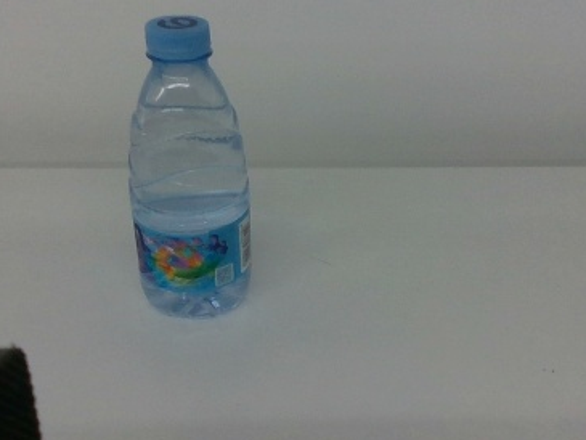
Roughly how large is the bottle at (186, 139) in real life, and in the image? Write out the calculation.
Actual span ≈ 16.0 cm
Edge pixels: (181, 17), (195, 317)
Apparent span = √((195 − 181)² + (317 − 17)²) = 300 px
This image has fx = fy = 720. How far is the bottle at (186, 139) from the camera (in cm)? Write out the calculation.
Depth = focal length × actual span ÷ apparent span = 720 × 16.0 ÷ 300 = 38.4 cm
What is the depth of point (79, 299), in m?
0.44
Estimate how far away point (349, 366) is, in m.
0.39
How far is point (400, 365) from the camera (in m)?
0.40
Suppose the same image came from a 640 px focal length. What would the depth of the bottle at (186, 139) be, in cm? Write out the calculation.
Depth = focal length × actual span ÷ apparent span = 640 × 16.0 ÷ 300 = 34.1 cm
